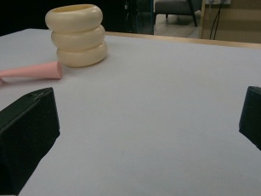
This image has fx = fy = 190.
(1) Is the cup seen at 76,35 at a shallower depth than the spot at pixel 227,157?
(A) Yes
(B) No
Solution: B
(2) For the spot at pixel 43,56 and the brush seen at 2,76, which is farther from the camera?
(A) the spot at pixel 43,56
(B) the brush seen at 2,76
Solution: A
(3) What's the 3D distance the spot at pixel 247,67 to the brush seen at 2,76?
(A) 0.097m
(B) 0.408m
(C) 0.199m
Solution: B
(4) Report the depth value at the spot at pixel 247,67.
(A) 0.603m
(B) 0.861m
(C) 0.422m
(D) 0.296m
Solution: D
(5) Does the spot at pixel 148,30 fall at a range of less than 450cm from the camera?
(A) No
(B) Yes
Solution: B
